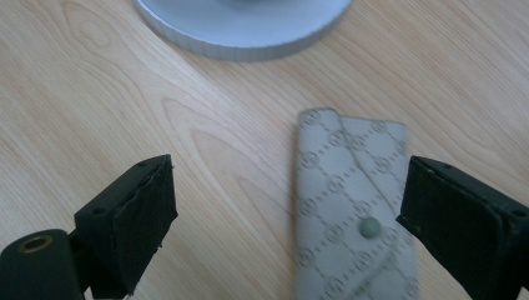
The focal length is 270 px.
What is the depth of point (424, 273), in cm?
15.2
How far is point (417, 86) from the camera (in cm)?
18.4
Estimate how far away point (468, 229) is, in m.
0.067
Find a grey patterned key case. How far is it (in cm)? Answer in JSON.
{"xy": [352, 211], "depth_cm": 13.4}
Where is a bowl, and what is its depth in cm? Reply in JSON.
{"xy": [243, 31], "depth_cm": 16.8}
